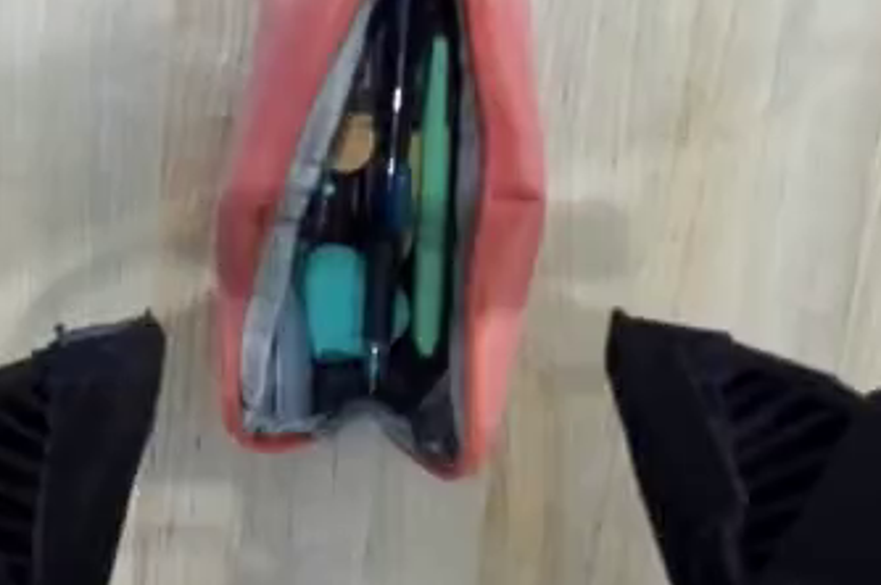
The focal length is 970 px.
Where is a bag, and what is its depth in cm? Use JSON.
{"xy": [383, 193], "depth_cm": 33.0}
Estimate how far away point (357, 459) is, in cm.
37.9
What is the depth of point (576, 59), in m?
0.36
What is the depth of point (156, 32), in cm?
35.3
